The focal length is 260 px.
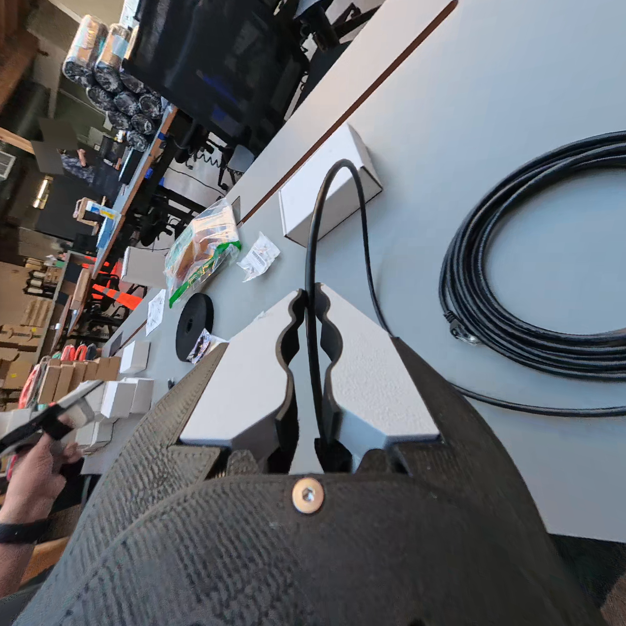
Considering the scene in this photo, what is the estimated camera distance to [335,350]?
9.5cm

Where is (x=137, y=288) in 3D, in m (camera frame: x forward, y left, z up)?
(4.773, 3.184, 0.441)

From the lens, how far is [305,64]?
110.4 centimetres

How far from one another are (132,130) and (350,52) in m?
1.90

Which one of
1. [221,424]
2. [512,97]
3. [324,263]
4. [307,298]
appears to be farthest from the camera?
[324,263]

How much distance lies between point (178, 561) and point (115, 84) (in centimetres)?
224.3

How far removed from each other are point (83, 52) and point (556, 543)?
8.061 feet

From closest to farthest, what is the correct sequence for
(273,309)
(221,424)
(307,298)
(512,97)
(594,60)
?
(221,424) → (273,309) → (307,298) → (594,60) → (512,97)

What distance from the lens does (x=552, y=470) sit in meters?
0.20

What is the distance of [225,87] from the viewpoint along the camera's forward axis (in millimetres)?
1018

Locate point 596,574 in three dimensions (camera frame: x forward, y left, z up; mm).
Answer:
(233, -251, -233)

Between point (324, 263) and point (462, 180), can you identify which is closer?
point (462, 180)

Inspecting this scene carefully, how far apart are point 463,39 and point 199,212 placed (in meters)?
2.76

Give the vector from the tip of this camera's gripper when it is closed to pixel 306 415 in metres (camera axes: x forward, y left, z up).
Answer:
(0.225, 0.007, -0.160)

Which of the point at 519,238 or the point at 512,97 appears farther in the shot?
the point at 512,97

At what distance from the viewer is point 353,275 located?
0.38 meters

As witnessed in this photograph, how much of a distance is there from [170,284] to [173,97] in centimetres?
78.6

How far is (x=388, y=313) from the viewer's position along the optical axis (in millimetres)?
323

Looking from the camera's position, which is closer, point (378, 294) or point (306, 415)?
point (378, 294)

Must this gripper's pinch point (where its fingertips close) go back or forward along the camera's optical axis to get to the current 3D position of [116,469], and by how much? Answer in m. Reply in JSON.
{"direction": "back", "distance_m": 0.095}

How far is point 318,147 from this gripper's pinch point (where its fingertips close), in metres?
0.47

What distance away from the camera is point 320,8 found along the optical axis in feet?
2.92

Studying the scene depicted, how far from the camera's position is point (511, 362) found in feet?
0.75

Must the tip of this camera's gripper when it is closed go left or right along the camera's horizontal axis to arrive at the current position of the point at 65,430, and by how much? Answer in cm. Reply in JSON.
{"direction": "left", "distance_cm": 40.9}

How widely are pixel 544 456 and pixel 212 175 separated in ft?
12.55

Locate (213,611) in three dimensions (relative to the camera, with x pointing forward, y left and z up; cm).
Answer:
(3.8, 1.4, -4.3)

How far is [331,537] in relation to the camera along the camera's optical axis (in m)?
0.04
